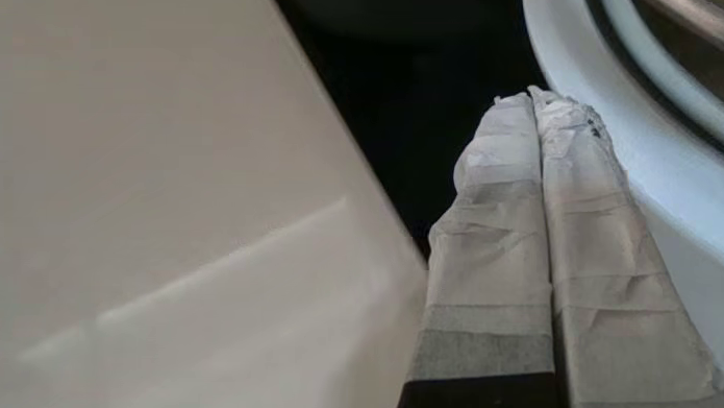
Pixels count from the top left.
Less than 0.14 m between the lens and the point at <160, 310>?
no
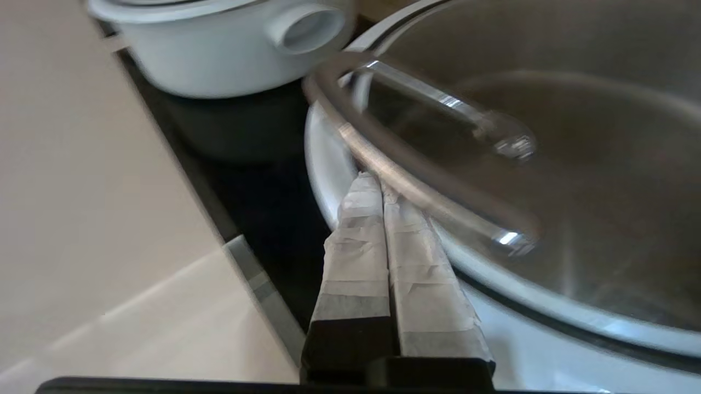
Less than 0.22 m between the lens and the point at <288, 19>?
no
